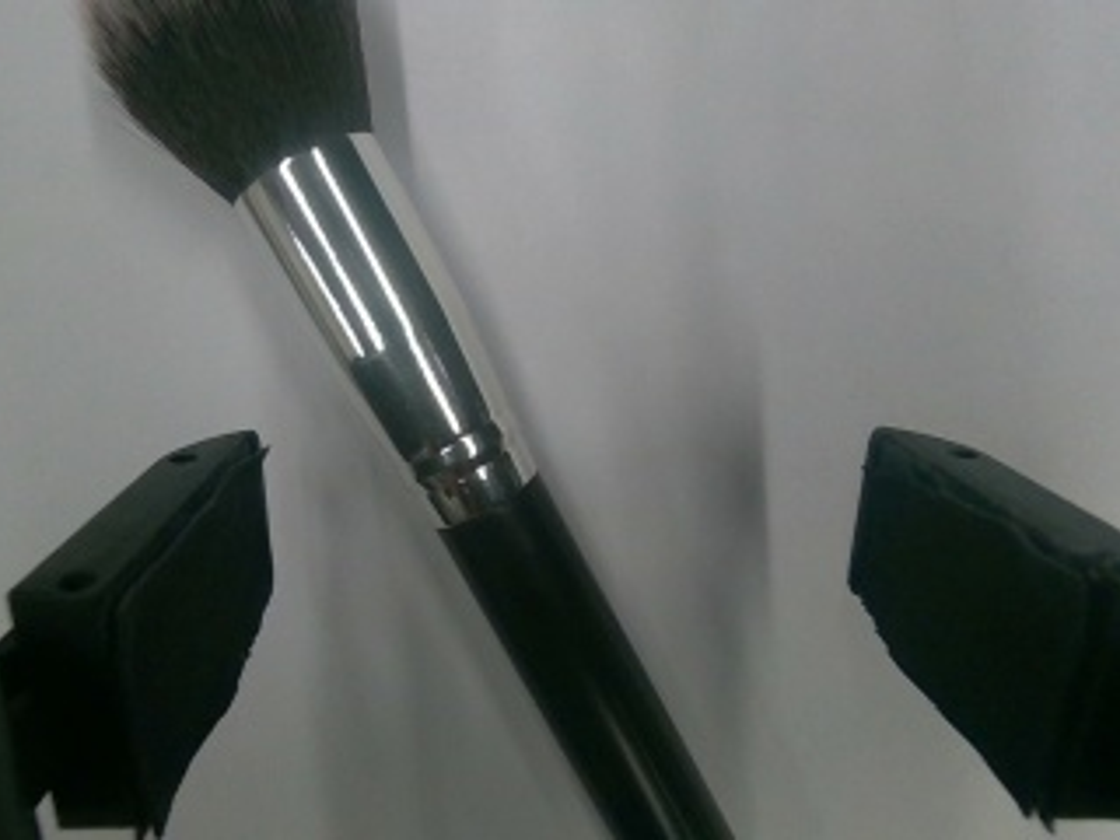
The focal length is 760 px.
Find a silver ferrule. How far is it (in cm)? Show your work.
Position in the image: (330, 208)
Opposite edges: (297, 156), (508, 500)
Apparent span = sqrt((508 - 297)**2 + (500 - 156)**2) = 404 px
True span ~ 5.2 cm
Depth = focal length * true span / apparent span = 760 * 5.2 / 404 = 9.8 cm
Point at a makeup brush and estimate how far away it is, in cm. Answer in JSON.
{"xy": [232, 75], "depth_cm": 9.2}
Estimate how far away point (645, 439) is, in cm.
11.6
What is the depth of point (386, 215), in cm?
10.0
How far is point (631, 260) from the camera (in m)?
0.11
